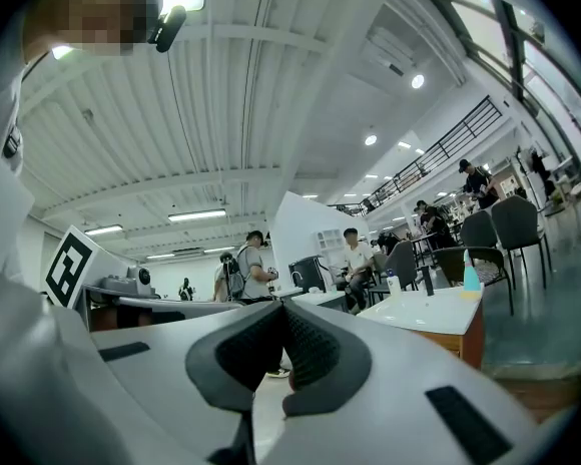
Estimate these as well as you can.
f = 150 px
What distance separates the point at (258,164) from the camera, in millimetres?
approximately 2362 mm
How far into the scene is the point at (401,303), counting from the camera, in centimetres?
approximately 76.0 cm
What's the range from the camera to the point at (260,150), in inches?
approximately 81.7 in
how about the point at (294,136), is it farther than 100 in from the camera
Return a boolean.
false
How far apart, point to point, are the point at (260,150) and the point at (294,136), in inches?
approximately 23.1 in
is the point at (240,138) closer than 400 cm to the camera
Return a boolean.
true
